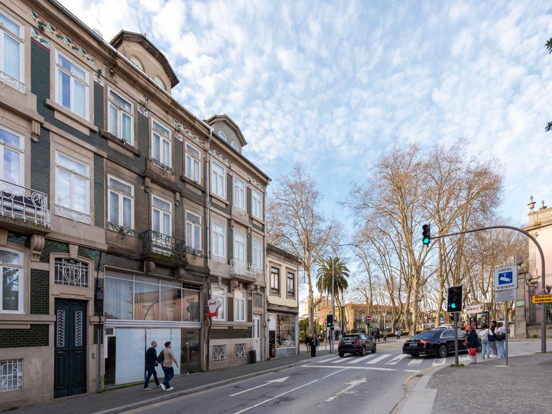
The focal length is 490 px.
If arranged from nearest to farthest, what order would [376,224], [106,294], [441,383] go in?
1. [441,383]
2. [106,294]
3. [376,224]

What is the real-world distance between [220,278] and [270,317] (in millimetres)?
8461

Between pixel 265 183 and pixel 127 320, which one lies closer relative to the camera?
pixel 127 320

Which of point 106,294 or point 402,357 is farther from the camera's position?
point 402,357

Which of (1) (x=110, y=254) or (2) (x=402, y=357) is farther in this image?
(2) (x=402, y=357)

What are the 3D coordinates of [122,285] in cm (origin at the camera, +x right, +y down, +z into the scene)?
(-529, 271, 1693)

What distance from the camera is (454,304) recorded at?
18255 mm

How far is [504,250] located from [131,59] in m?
48.5

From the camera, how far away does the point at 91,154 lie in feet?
51.5

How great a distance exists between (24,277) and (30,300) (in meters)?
0.63

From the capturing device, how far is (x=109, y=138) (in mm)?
16527

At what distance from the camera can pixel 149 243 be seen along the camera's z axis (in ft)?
58.4

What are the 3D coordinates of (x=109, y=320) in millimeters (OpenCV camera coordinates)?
(-5347, 3644, 15840)

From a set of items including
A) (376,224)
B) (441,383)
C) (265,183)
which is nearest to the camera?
(441,383)

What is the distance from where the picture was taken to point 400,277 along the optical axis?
53728 mm

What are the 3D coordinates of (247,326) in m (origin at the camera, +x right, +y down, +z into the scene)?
(-1.53, 6.26, 25.87)

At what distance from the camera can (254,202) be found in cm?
2951

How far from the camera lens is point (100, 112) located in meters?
16.4

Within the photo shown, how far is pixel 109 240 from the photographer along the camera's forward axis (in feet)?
52.7

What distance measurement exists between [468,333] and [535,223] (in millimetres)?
20894

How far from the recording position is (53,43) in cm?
1453

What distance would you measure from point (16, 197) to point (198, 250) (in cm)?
1038

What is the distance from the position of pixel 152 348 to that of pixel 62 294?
3.39m
